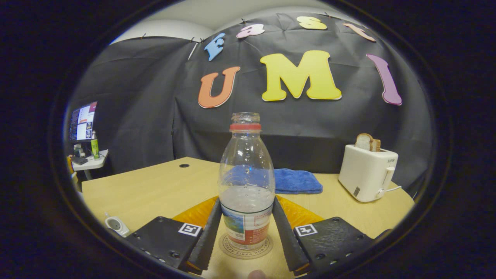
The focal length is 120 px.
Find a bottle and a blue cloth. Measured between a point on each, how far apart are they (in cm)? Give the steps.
Bottle: at (247, 180), depth: about 10.4 cm
Blue cloth: at (295, 181), depth: about 38.8 cm
Offset across the image: about 19.9 cm
Depth offset = 38.8 - 10.4 = 28.4 cm
Straight-line distance = sqrt(offset across the image^2 + depth offset^2) = sqrt(19.9^2 + 28.4^2) = 34.7 cm
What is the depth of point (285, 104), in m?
0.498
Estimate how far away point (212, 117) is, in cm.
69.9
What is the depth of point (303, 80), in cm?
44.2
